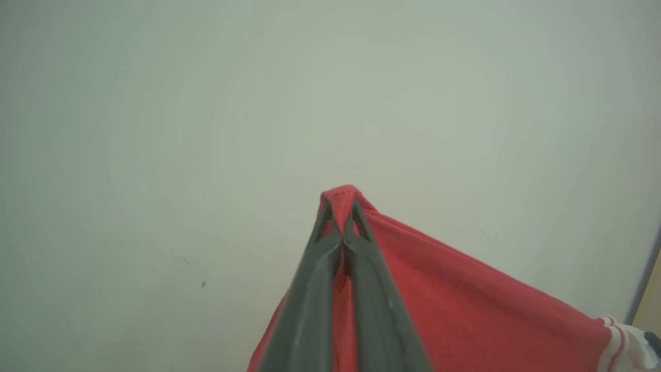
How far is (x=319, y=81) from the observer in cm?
45.5

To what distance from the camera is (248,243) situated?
0.495 metres

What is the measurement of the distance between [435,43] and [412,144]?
0.203m

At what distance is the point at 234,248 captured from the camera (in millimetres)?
489

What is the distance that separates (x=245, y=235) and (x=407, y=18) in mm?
529

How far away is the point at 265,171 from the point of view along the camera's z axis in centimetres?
44.9

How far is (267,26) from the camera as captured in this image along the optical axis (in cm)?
44.2

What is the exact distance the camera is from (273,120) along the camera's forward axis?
0.444 m

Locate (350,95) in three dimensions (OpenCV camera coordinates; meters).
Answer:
(0.035, -0.188, 0.464)

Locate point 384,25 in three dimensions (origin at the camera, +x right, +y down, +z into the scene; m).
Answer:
(0.103, -0.328, 0.472)

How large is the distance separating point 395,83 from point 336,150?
17.2 centimetres

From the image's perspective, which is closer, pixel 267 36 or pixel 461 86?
pixel 267 36

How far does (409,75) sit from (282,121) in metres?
0.263

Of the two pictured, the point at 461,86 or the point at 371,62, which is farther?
the point at 461,86

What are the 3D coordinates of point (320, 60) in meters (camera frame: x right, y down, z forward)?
(-0.020, -0.247, 0.453)

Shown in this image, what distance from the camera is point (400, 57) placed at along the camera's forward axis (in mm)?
475

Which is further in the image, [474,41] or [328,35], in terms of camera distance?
[474,41]

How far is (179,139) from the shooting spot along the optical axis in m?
0.431

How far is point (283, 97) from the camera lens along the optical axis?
445mm

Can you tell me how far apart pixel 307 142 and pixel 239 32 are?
225mm

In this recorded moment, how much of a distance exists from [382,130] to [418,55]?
16.2 centimetres
